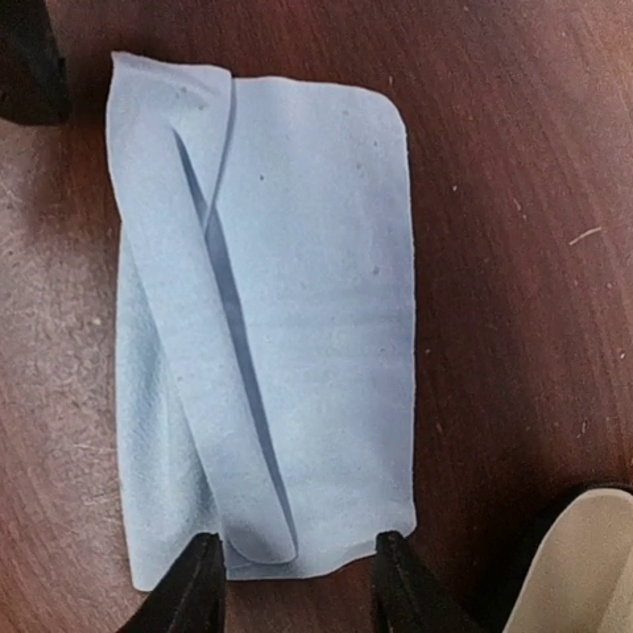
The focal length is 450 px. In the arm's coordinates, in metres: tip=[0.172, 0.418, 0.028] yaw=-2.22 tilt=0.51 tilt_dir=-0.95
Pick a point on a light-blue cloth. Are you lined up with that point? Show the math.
Light-blue cloth: pixel (265, 352)
Spot straight below the gripper: (289, 530)
Gap right in the image ~ -0.005 m
Gap up in the image ~ 0.046 m
Image right, in the arm's axes = (cos(yaw), sin(yaw)) = (cos(-2.22), sin(-2.22)) = (-0.605, -0.797)
Image up, in the arm's axes = (-sin(yaw), cos(yaw)) = (0.797, -0.605)
Move = gap right * image right + gap up * image up = -0.005 * (-0.605, -0.797) + 0.046 * (0.797, -0.605) = (0.040, -0.024) m
Goal = tip + move = (0.172, 0.418) + (0.040, -0.024) = (0.212, 0.394) m
Length of the move = sqrt(0.040**2 + (-0.024)**2) = 0.047 m
Lined up (within 0.02 m)? 0.047 >= 0.02, so no
